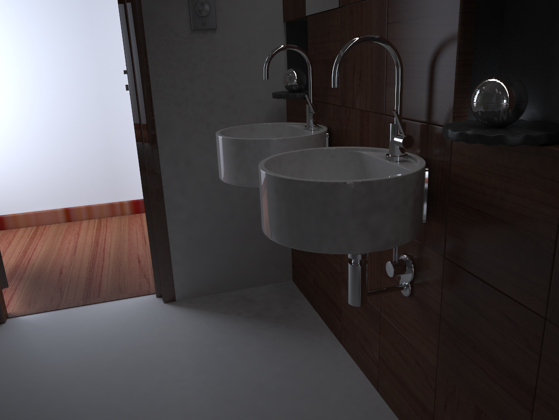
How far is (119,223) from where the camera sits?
11.7ft

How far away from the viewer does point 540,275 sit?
91 centimetres

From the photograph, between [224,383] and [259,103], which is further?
[259,103]

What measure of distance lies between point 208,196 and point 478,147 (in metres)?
1.47

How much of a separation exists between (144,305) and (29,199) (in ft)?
5.76

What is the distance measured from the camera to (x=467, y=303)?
1132mm

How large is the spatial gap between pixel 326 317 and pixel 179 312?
27.5 inches

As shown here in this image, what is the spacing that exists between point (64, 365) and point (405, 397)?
4.29ft

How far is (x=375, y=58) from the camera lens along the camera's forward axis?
1.41 meters

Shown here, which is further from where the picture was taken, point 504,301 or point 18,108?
point 18,108

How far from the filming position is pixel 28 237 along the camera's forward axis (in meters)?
3.37

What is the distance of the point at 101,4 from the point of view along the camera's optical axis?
3.33 metres

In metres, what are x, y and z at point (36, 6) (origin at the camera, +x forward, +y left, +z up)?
(3.22, 1.62, 1.35)

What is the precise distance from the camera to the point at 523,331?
0.97 meters

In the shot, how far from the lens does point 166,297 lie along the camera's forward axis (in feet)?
7.76

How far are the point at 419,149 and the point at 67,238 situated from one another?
9.04 feet

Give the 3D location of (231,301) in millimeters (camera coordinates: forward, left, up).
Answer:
(2359, 235, -446)

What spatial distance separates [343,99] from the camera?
165cm

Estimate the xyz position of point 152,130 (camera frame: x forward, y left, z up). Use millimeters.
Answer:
(2129, 558, 349)

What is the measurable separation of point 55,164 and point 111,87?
2.27 ft

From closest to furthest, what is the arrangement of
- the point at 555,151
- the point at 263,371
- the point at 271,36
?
1. the point at 555,151
2. the point at 263,371
3. the point at 271,36

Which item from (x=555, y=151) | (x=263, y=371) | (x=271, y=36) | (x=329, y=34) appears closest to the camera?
(x=555, y=151)

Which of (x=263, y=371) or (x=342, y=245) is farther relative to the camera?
(x=263, y=371)
